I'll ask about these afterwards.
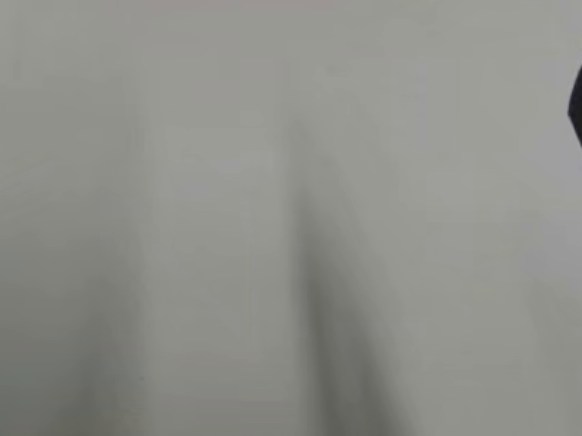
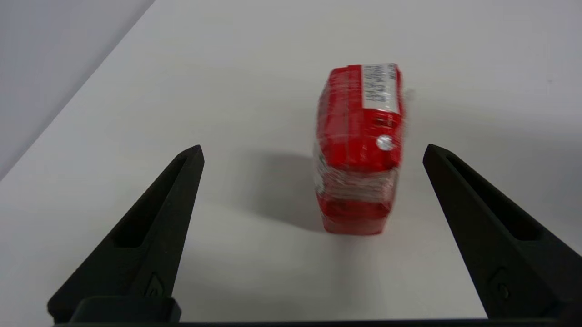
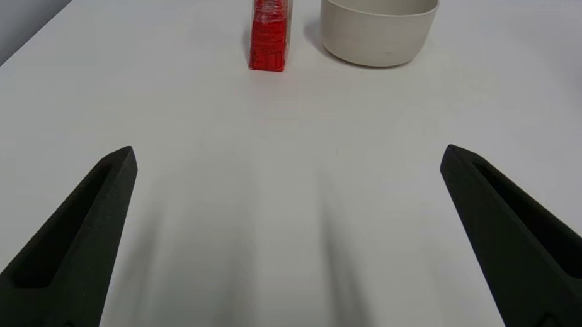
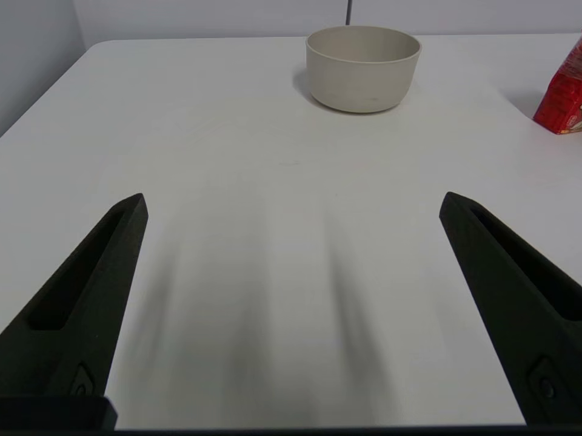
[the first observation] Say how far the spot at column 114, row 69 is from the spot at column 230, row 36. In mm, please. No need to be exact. I get 42 mm.
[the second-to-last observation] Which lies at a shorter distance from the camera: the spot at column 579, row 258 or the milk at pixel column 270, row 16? The spot at column 579, row 258.
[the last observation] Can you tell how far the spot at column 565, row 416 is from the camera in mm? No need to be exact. Somewhere near 74 mm.
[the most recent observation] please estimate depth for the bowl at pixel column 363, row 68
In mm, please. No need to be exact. Close to 362 mm.
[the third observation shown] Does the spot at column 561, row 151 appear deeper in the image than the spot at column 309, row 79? no
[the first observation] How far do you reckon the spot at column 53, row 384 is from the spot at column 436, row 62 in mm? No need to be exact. My estimate is 165 mm.
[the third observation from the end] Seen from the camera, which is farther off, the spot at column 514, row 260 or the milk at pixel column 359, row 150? That would be the milk at pixel column 359, row 150.
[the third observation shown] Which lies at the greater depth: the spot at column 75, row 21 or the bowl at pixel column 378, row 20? The spot at column 75, row 21 is farther.
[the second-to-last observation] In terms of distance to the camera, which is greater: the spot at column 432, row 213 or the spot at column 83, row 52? The spot at column 83, row 52 is the farther one.
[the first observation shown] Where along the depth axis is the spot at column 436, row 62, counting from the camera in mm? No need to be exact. Depth: 307 mm.
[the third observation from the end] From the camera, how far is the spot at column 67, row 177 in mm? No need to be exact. About 237 mm from the camera.
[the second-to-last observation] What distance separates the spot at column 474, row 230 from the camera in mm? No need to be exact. Looks like 110 mm.
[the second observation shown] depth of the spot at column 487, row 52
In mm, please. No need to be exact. Estimated at 226 mm.
